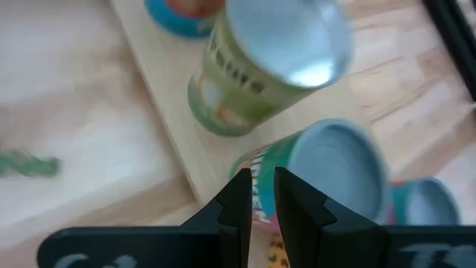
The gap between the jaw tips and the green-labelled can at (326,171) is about 4.3 centimetres.
